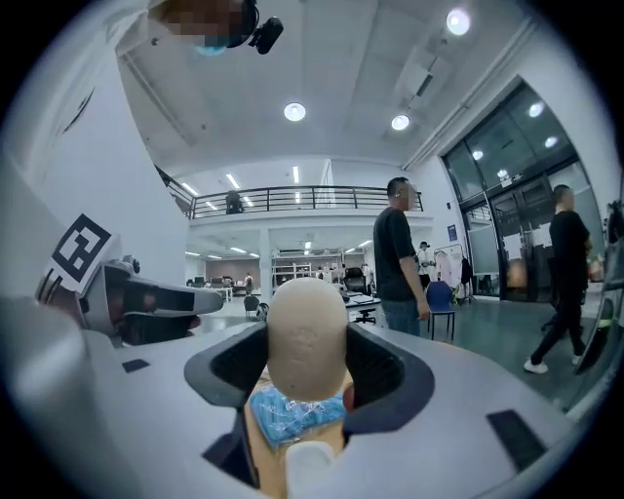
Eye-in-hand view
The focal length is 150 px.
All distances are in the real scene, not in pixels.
Distance (the spot at [240, 231], the spot at [228, 219]): 44 cm
Distance (the spot at [306, 216], the soap @ [307, 333]): 369 cm
Distance (the spot at [312, 151], the spot at [374, 211]): 268 cm
Distance (the spot at [391, 146], the spot at [386, 161]): 53 cm
viewer distance to the soap @ [307, 333]: 9 cm
depth reading for the spot at [306, 216]: 365 cm
the spot at [374, 211] distance from viewpoint: 380 cm
